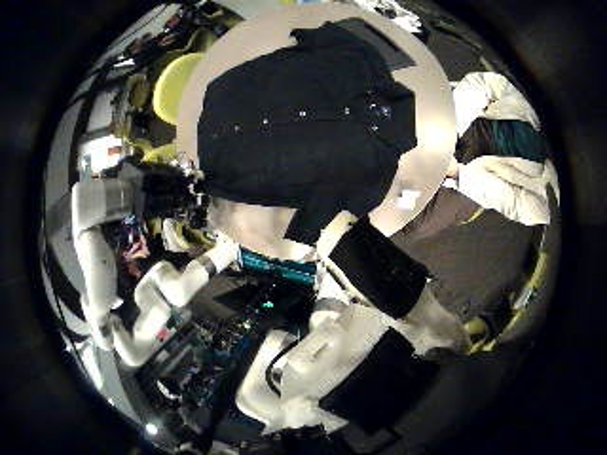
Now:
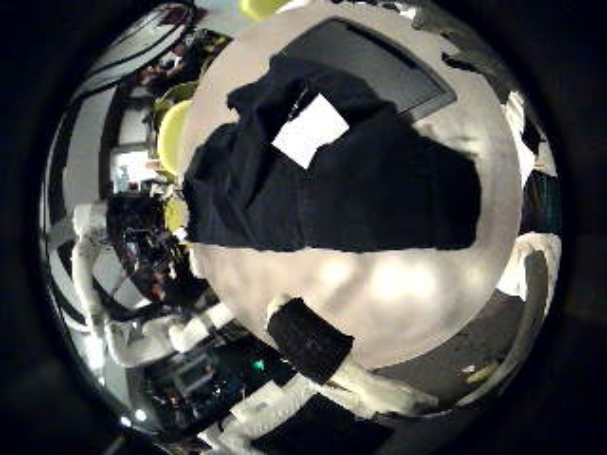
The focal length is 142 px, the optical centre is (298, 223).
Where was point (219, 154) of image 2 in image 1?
[280, 64]
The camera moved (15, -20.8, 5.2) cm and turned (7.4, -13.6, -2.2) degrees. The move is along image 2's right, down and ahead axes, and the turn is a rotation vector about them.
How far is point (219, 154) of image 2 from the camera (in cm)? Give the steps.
Match in image 1: (280, 64)
Lens distortion: too large to triangulate
Depth by eye ≈ 19.2 cm
